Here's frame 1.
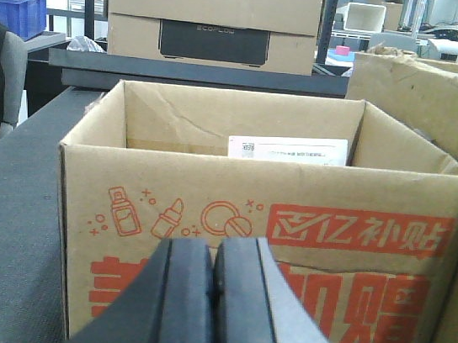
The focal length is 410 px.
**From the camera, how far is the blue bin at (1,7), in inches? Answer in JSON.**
{"answer_in": 49.1}

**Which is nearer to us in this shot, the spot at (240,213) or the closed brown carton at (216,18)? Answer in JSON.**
{"answer": "spot at (240,213)"}

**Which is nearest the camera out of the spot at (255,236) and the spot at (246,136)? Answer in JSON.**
{"answer": "spot at (255,236)"}

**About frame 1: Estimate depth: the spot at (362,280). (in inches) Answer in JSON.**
{"answer_in": 9.6}

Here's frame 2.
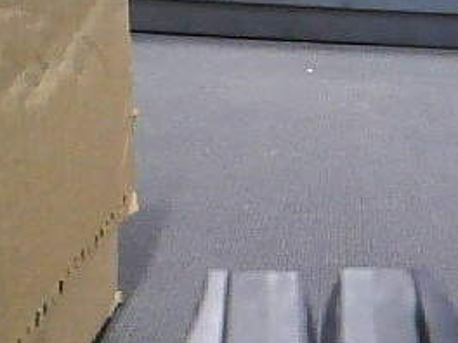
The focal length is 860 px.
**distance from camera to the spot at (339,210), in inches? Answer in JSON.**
{"answer_in": 22.1}

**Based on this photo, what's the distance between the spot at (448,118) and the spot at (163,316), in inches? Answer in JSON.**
{"answer_in": 14.8}

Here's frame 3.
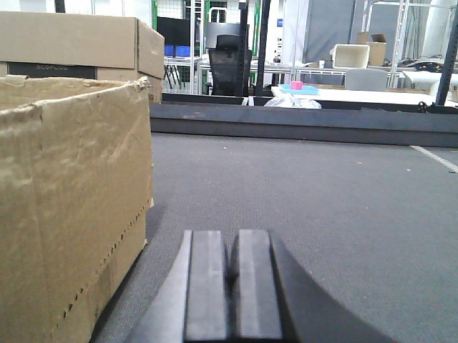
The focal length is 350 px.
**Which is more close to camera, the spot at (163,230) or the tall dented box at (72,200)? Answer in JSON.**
{"answer": "tall dented box at (72,200)"}

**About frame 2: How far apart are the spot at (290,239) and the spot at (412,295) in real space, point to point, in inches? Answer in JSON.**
{"answer_in": 16.6}

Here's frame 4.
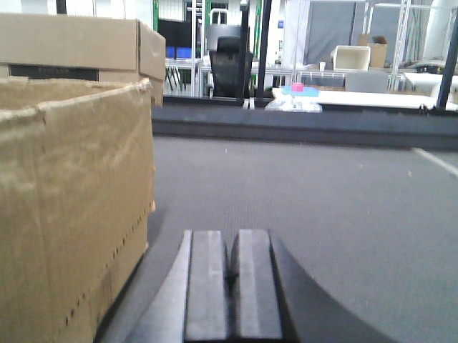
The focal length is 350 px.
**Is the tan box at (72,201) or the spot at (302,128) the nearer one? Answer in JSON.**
{"answer": "tan box at (72,201)"}

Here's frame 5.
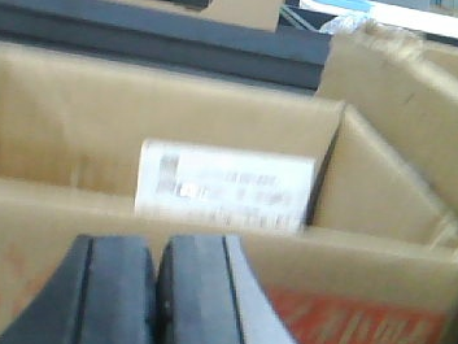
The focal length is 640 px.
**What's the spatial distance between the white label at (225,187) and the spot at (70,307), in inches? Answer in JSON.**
{"answer_in": 10.5}

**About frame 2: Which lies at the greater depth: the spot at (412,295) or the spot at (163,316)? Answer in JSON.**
{"answer": "spot at (163,316)"}

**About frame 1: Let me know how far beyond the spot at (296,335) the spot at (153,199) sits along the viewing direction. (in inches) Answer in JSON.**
{"answer_in": 5.7}

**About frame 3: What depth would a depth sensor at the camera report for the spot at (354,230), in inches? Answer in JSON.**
{"answer_in": 19.5}

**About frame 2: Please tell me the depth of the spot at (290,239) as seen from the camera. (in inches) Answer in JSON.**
{"answer_in": 20.7}

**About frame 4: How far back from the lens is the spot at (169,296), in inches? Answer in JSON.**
{"answer_in": 3.3}

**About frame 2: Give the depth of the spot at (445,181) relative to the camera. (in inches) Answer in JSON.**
{"answer_in": 23.7}

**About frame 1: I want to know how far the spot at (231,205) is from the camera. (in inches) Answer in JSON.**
{"answer_in": 8.8}

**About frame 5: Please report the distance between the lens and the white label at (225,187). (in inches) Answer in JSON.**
{"answer_in": 13.8}

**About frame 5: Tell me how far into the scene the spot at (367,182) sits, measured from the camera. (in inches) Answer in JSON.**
{"answer_in": 13.4}

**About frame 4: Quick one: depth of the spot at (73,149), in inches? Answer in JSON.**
{"answer_in": 8.4}

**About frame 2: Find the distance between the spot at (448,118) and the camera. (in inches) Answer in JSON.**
{"answer_in": 28.6}

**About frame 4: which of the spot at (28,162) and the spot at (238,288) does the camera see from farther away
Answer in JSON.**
{"answer": "spot at (28,162)"}

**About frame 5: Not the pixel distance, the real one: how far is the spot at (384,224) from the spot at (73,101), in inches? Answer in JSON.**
{"answer_in": 6.7}

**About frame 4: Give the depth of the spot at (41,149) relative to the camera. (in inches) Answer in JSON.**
{"answer_in": 7.2}

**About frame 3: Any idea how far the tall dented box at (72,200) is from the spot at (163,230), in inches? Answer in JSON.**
{"answer_in": 10.3}

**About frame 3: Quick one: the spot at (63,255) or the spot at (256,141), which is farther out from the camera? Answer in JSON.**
{"answer": "spot at (256,141)"}

